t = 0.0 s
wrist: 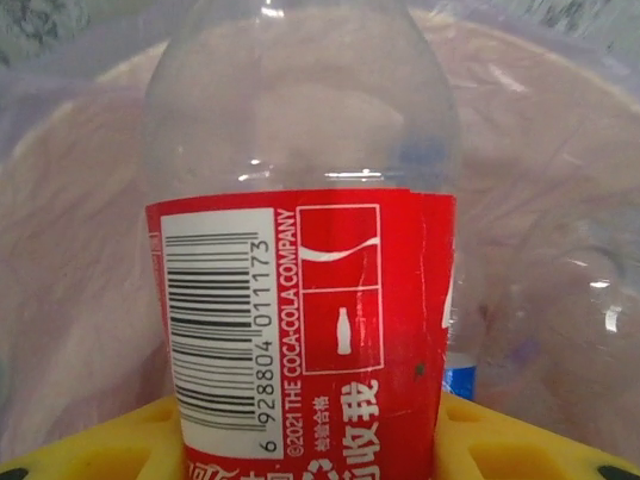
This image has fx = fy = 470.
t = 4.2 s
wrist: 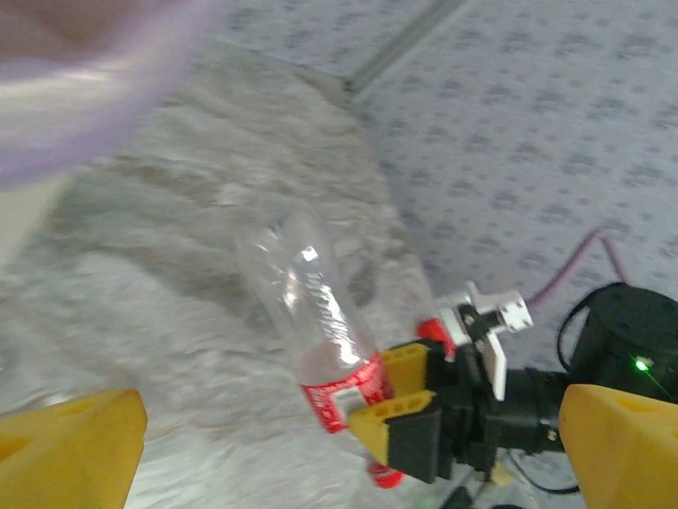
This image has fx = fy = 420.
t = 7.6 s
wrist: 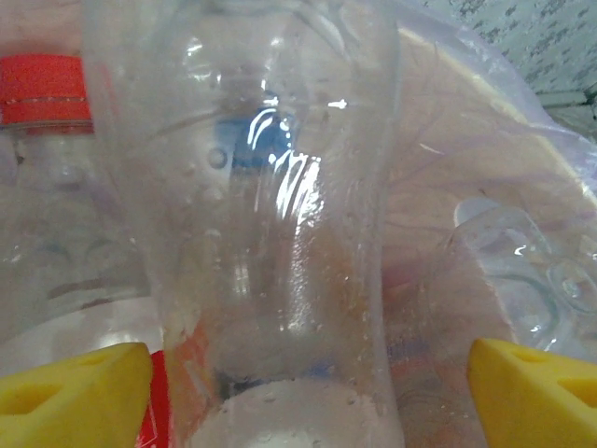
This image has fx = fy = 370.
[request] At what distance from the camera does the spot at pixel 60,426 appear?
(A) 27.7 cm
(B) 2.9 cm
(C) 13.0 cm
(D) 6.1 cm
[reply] D
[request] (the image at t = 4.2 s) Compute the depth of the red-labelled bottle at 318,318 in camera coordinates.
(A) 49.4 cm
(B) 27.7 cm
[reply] B
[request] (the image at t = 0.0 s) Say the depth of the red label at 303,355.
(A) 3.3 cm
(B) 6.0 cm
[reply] B
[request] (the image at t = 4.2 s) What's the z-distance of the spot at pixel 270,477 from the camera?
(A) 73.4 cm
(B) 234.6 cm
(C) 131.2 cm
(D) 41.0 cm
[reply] D
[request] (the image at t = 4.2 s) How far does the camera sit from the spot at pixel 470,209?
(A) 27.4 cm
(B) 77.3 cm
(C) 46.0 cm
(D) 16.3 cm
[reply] B
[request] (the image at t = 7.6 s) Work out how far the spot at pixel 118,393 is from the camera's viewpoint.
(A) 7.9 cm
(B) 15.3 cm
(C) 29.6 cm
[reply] A
